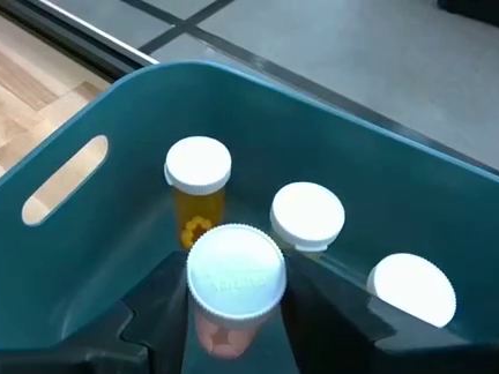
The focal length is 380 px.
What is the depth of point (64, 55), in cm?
29.1
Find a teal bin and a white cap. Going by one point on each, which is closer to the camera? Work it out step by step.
Teal bin: pixel (15, 281), depth: about 14.1 cm
White cap: pixel (236, 270), depth: about 9.4 cm
Comparison: 9.4 < 14.1
Closer: white cap
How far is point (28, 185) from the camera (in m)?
0.13
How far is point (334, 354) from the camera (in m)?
0.08
